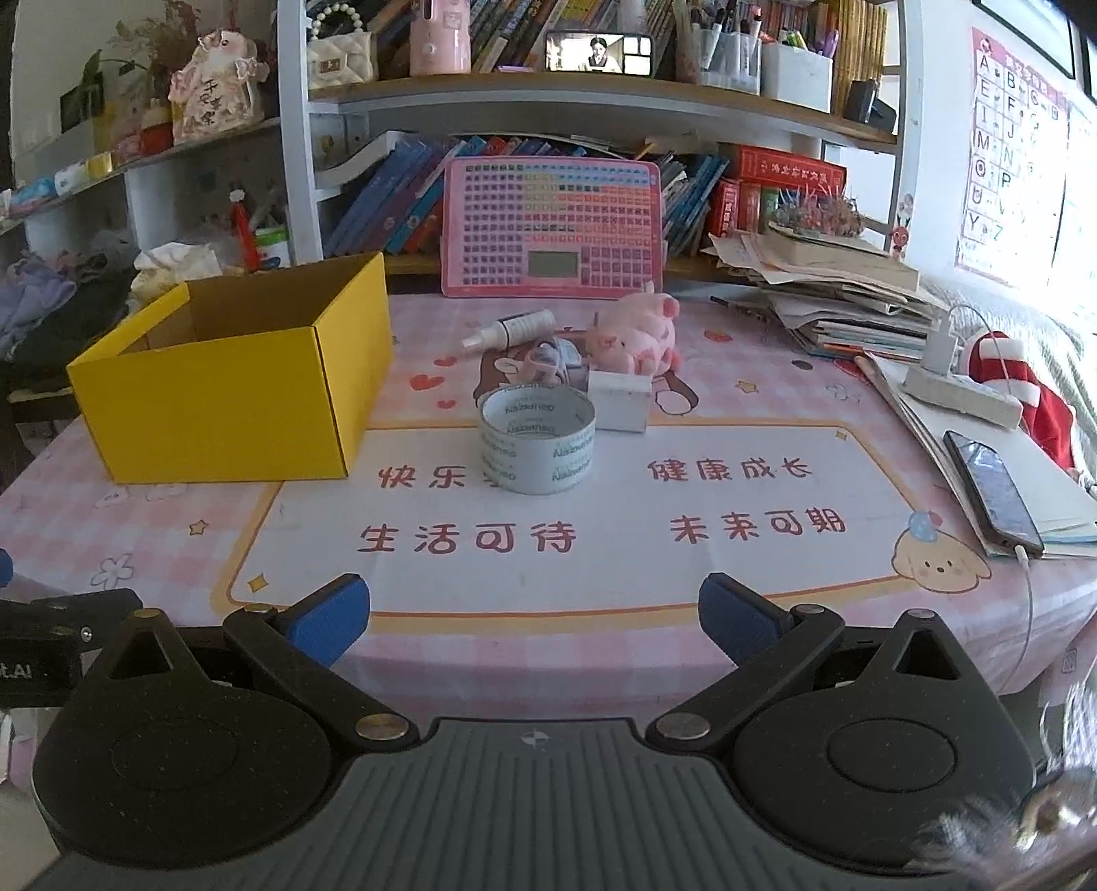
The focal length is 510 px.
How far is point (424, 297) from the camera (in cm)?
71.0
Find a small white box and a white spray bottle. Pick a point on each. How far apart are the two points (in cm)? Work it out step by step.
Small white box: at (619, 399), depth ~ 40.1 cm
White spray bottle: at (511, 327), depth ~ 53.8 cm
Gap across the image ~ 13.0 cm
Depth gap = 53.8 - 40.1 = 13.7 cm
Distance = sqrt(gap across the image**2 + depth gap**2) = sqrt(13.0**2 + 13.7**2) = 18.9 cm
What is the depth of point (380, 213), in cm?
74.4
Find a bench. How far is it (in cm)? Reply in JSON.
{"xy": [686, 569], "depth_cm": 29.5}
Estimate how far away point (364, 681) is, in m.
0.244
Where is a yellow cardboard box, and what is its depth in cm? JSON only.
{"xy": [227, 391], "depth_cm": 30.6}
